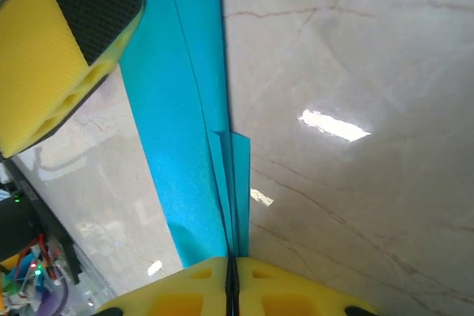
Relative to the gripper's fingertips, the layered strip seen at (183,119) is positioned 0.013 m left, 0.043 m up and 0.011 m forward.
